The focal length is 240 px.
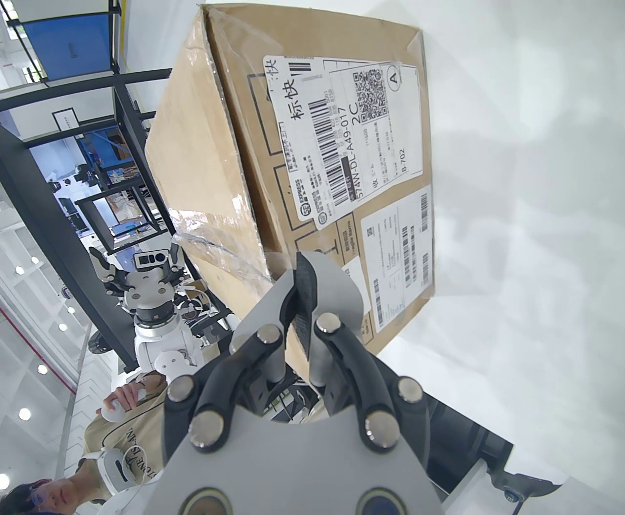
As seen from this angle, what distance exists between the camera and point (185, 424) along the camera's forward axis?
62 mm

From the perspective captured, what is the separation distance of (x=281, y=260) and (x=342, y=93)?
0.322 ft

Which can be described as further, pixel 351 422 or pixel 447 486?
pixel 447 486

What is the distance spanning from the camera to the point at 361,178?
0.147 meters

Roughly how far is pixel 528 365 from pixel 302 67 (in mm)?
303

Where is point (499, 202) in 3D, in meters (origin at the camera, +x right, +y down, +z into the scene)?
(0.151, -0.044, 0.171)

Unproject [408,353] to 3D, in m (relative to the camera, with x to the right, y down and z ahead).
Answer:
(0.154, 0.138, 0.339)

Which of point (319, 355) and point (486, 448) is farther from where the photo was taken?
point (486, 448)

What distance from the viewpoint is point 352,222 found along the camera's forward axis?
150 mm

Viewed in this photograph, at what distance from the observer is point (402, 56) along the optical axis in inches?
5.79

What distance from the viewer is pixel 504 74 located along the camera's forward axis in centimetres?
13.2

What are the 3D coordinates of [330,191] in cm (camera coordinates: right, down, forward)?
(1.6, -3.8, 13.4)

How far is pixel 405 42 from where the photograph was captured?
0.478 feet

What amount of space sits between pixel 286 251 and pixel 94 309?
764 mm

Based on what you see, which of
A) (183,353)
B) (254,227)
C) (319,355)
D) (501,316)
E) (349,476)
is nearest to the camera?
(349,476)

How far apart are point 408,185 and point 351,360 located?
0.156 metres

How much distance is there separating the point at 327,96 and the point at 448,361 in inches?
12.43

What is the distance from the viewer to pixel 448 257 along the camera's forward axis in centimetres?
22.7

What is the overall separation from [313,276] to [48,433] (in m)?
6.493

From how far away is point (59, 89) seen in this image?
0.489 m

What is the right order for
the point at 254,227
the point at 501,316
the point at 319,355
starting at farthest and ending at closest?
the point at 501,316 > the point at 254,227 > the point at 319,355

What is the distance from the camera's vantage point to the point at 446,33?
0.143 m

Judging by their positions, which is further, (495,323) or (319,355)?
(495,323)
